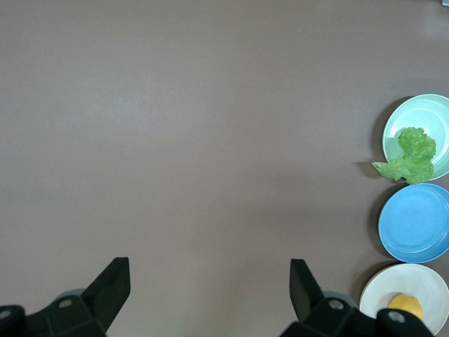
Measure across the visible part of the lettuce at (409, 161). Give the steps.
Physical span ~ 13.5 cm
Opposite edges: (393, 179), (431, 138)
Span in pixels = sqrt((431 - 393)**2 + (179 - 138)**2) = 56 px
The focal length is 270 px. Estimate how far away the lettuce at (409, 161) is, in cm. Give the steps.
Distance from the camera = focal length * physical span / span in pixels = 270 * 13.5 / 56 = 65.1 cm
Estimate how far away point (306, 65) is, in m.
0.615
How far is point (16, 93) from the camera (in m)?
0.603
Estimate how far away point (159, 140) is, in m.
0.624
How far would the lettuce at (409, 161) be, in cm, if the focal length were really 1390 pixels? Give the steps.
Distance from the camera = focal length * physical span / span in pixels = 1390 * 13.5 / 56 = 335.1 cm
